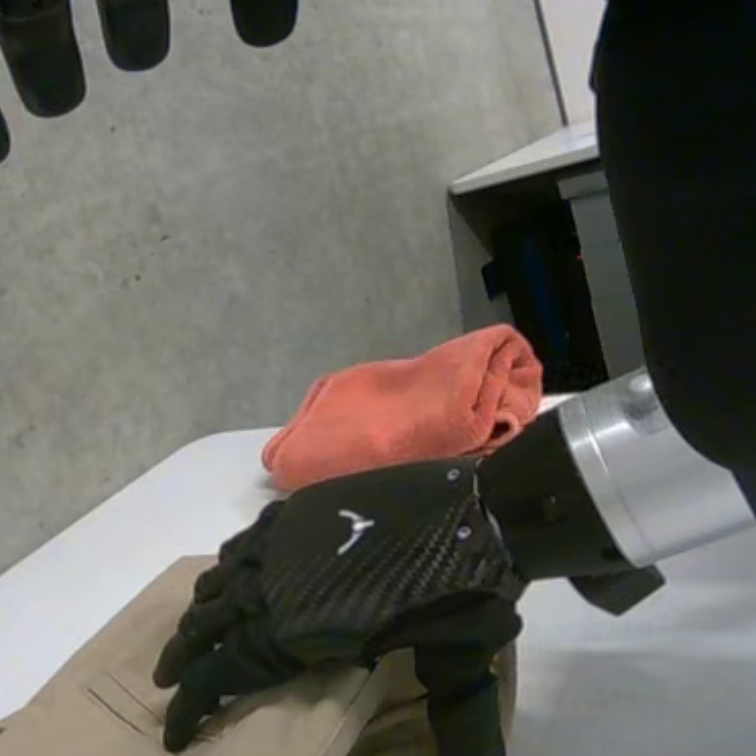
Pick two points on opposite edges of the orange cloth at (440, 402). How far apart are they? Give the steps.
Physical span ≈ 25.0 cm
Edge pixels: (263, 454), (542, 373)
Span in pixels = √((542 − 263)² + (454 − 373)²) = 291 px
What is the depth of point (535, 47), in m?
2.453
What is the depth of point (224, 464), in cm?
84.9
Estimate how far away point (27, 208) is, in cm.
83.6
